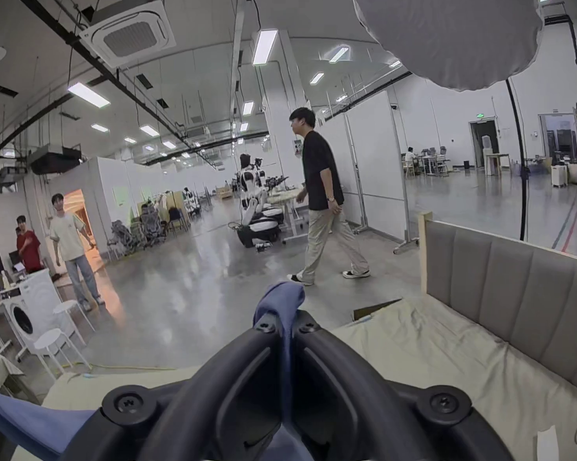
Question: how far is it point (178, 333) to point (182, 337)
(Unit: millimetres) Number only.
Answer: 103

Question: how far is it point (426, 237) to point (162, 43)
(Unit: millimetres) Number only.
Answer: 3637

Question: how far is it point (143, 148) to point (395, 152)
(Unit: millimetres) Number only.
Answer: 7547

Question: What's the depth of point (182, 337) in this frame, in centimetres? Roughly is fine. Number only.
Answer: 173

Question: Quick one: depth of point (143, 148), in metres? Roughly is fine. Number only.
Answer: 6.20

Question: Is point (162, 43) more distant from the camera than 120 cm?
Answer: yes

